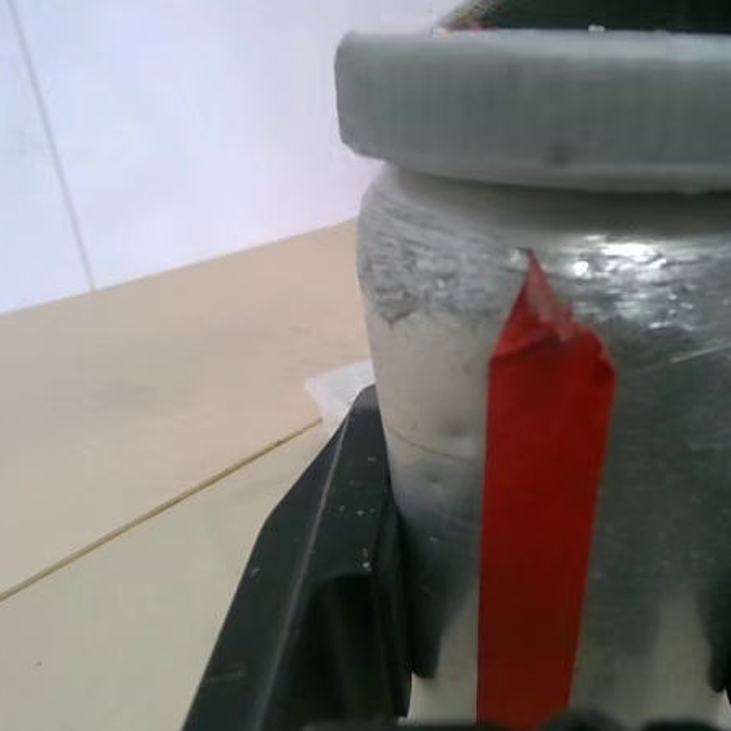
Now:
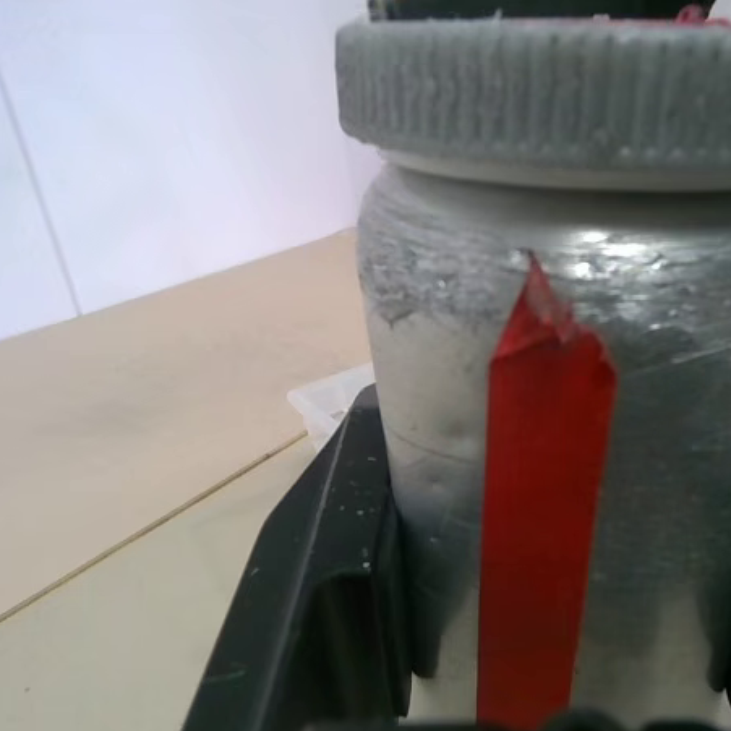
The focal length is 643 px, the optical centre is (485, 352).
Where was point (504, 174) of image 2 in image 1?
moved
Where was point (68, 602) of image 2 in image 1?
[77, 579]
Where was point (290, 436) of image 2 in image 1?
[304, 423]
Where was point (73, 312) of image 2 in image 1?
[86, 285]
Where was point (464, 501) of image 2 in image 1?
on the gripper
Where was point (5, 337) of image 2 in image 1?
[16, 308]
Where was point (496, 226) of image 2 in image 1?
moved
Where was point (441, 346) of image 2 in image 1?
moved
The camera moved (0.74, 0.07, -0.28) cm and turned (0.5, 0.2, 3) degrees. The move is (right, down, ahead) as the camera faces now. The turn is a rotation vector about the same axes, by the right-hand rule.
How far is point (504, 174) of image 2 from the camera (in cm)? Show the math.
Match in image 1: it moved, so can't triangulate
Depth by eye ≈ 5.3 cm
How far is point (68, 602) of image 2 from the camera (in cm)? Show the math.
Match in image 1: (77, 579)
Lens distortion: too large to triangulate
Depth by eye ≈ 21.1 cm
